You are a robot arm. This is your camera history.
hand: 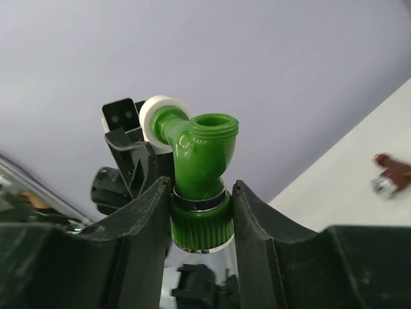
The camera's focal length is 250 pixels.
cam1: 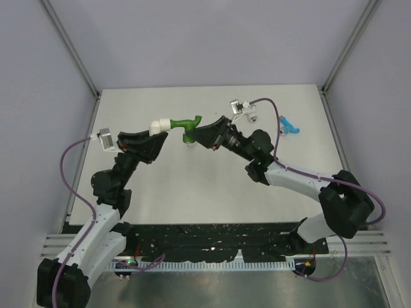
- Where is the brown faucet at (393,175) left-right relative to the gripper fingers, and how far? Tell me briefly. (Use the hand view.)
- 31.3 cm to the right or so.
